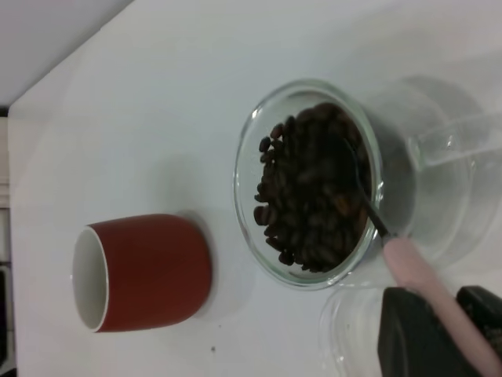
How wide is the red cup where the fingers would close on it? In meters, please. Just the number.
0.111
